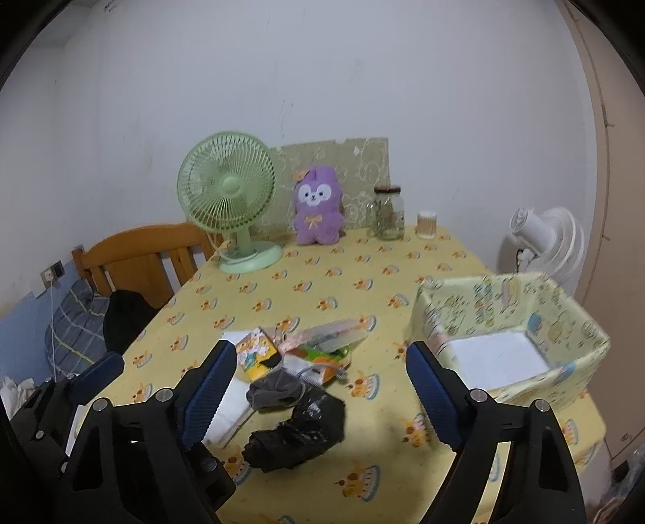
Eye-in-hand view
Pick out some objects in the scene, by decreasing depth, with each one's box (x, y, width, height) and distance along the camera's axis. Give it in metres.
1. wooden headboard: [72, 222, 142, 86]; 0.816 m
2. purple plush toy: [293, 166, 51, 79]; 0.632 m
3. glass jar: [367, 185, 38, 55]; 0.617 m
4. toothpick container: [416, 211, 21, 28]; 0.617 m
5. green desk fan: [177, 131, 105, 142]; 0.431 m
6. yellow snack box: [236, 327, 45, 54]; 0.283 m
7. clear plastic package: [278, 319, 90, 35]; 0.278 m
8. dark gray cloth: [246, 368, 61, 42]; 0.215 m
9. black plastic bag: [242, 387, 103, 86]; 0.192 m

